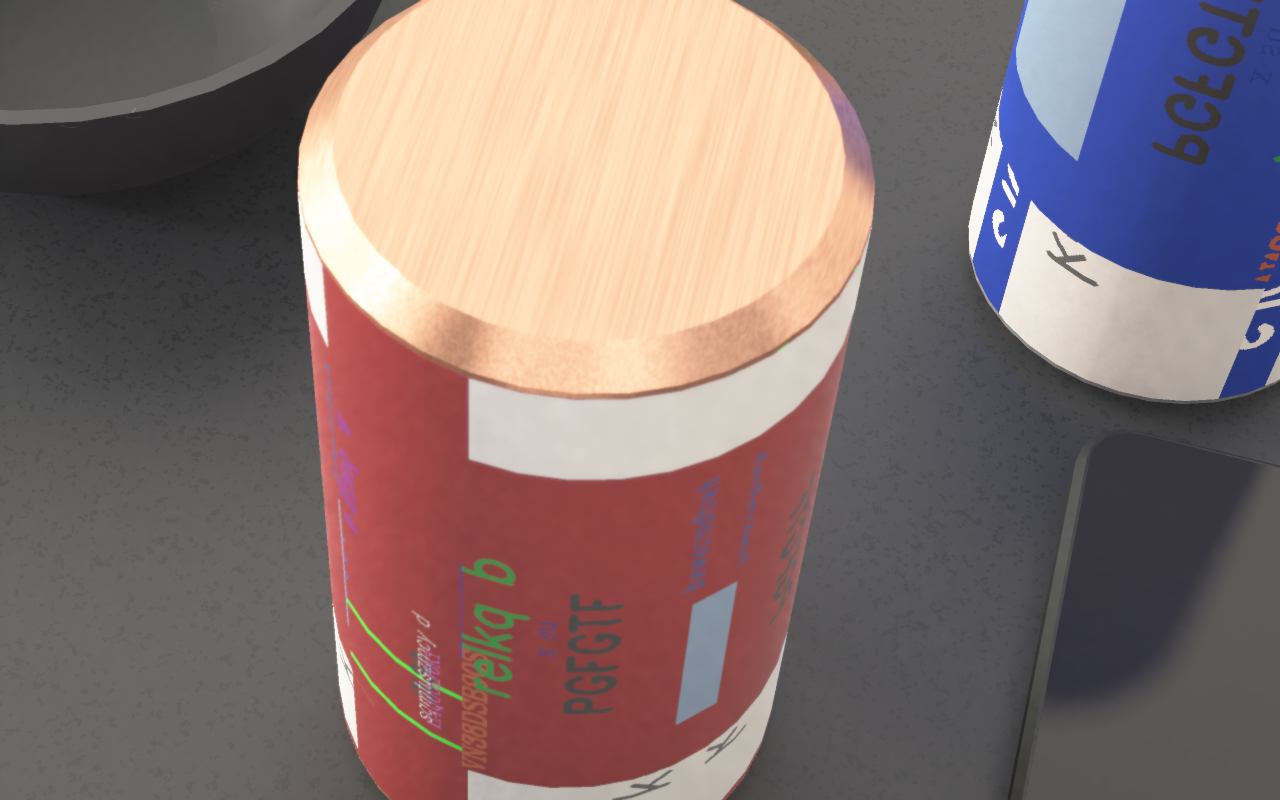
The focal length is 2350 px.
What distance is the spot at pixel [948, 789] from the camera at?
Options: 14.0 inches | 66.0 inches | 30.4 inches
14.0 inches
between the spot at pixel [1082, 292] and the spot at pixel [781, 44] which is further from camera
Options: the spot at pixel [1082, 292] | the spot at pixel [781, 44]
the spot at pixel [1082, 292]
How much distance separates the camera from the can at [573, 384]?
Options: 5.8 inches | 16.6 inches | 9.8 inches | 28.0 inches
9.8 inches
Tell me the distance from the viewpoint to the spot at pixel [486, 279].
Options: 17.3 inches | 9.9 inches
9.9 inches
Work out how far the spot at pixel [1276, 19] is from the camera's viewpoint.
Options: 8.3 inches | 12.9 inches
12.9 inches
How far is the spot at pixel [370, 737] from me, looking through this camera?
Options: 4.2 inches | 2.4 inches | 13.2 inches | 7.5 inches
13.2 inches
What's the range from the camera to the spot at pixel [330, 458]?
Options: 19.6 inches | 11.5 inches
11.5 inches
